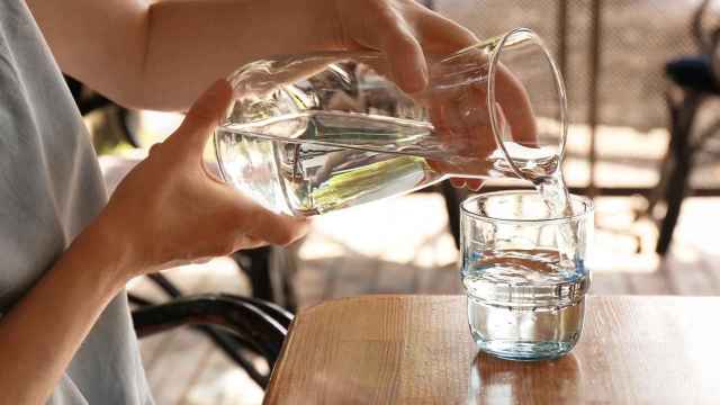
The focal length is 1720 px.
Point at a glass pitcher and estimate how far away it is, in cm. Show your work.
Position in the image: (386, 126)
Edges: (217, 146), (565, 102)
Apparent size = sqrt((565 - 217)^2 + (146 - 102)^2) = 351 px
True size: about 22.5 cm
Distance = focal length * true size / apparent size = 1720 * 22.5 / 351 = 110.3 cm
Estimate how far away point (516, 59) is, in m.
1.095
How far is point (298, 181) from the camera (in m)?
1.127
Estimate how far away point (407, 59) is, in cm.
106.4
